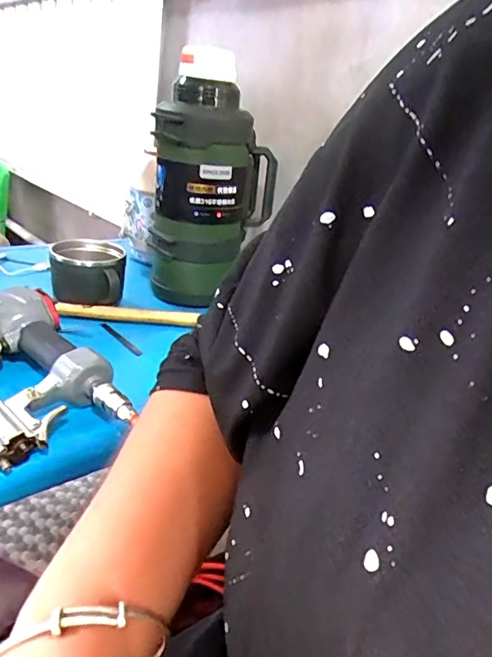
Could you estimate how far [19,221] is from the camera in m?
1.943

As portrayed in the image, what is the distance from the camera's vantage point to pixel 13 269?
0.830 m

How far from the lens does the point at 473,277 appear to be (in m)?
0.152

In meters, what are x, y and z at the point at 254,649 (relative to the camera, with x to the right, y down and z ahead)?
(0.003, 0.118, 0.175)

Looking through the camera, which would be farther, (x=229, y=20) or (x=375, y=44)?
(x=229, y=20)

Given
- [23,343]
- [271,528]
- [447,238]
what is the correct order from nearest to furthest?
1. [447,238]
2. [271,528]
3. [23,343]

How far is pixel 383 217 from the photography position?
0.191 metres

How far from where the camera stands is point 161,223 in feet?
2.359

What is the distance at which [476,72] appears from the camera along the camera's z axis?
0.573 feet

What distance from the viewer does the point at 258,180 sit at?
792mm

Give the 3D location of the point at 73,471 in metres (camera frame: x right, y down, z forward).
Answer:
(-0.155, 0.129, 0.429)

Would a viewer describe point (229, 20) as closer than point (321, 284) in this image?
No

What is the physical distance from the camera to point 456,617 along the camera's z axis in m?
0.120

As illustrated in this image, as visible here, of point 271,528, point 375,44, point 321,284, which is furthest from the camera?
point 375,44

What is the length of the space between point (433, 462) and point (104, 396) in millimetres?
359

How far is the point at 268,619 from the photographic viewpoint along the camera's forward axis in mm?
172

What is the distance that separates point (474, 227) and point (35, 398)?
39.8cm

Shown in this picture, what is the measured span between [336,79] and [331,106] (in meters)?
0.039

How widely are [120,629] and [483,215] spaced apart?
0.667 feet

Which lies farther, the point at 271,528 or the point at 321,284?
the point at 321,284

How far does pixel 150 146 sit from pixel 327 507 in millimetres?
1738

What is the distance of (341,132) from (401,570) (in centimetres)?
18.3

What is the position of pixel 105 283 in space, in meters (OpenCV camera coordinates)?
(-0.206, -0.066, 0.695)
